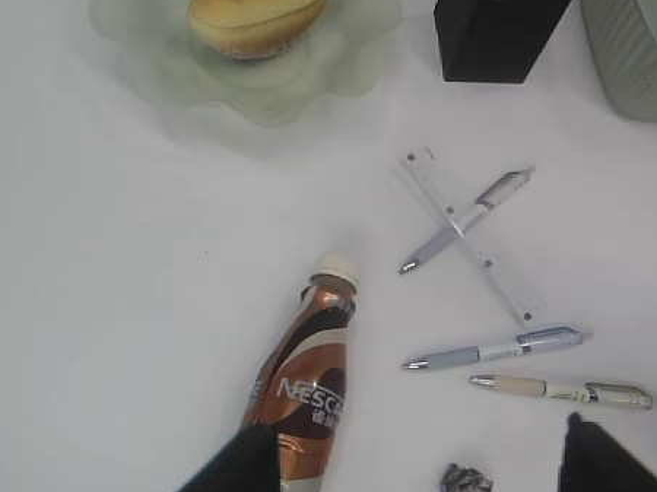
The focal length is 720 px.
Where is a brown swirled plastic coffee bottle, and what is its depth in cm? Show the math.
Location: (298, 393)
Opposite edges: (261, 369), (343, 392)
Size in the image = √((343 - 261)² + (392 - 369)²) = 85 px
Physical size ≈ 5.2 cm
Depth = focal length · physical size / size in the image = 720 · 5.2 / 85 = 44.0 cm
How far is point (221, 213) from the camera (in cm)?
51.8
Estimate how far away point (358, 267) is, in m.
0.526
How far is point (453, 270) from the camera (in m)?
0.543
